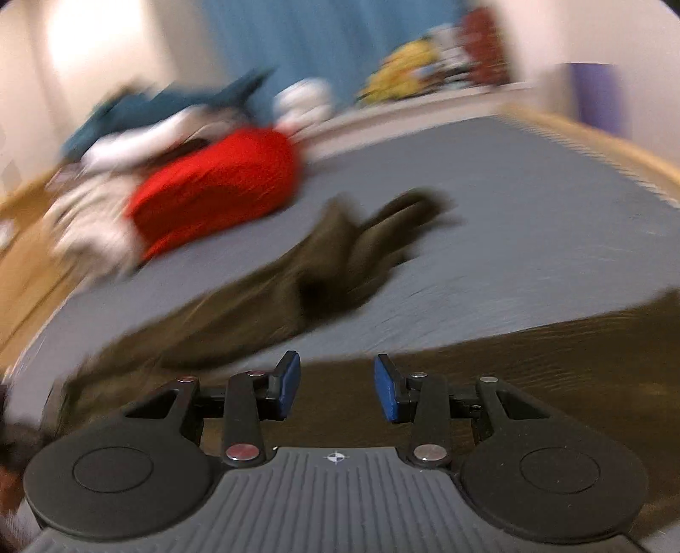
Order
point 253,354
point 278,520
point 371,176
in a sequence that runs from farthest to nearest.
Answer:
point 371,176, point 253,354, point 278,520

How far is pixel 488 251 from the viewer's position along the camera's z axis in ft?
1.200

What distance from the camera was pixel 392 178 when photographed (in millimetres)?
725

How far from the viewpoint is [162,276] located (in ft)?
2.402

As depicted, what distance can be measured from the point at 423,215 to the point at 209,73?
72.84 inches

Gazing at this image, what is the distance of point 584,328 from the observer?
217 mm

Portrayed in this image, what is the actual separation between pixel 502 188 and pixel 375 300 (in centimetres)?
34.6

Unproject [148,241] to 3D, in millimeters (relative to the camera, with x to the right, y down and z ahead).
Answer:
(-658, -160, 949)

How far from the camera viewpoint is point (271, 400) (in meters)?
0.087

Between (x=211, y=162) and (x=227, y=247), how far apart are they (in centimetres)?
30.0

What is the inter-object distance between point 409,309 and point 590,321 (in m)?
0.187

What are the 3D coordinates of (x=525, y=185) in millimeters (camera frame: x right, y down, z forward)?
(336, -185, 486)

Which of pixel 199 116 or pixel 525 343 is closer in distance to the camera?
pixel 525 343

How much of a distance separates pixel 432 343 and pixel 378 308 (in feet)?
0.284

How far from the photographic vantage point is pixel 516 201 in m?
0.448

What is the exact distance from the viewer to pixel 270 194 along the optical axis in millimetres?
869

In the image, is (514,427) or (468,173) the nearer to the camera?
(514,427)

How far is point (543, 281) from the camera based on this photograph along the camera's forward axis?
28.7 cm

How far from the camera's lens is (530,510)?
1.44 inches

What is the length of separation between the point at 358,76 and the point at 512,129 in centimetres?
123.9

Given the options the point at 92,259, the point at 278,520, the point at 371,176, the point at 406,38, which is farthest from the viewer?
the point at 406,38

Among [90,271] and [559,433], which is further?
[90,271]

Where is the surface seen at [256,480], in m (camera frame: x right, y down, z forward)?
(-0.015, 0.035, 0.049)
